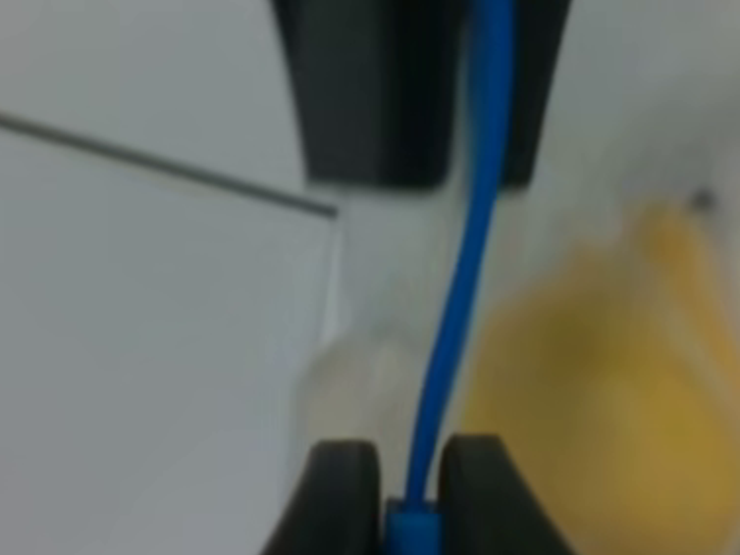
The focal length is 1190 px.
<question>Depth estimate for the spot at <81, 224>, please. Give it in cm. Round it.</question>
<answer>47cm</answer>
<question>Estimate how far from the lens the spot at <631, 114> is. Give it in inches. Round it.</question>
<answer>13in</answer>
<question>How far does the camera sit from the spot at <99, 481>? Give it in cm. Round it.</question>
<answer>46cm</answer>
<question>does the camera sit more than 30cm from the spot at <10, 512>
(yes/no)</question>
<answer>yes</answer>
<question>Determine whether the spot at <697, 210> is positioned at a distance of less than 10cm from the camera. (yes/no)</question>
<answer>no</answer>
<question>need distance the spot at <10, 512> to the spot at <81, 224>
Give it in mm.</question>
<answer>112mm</answer>
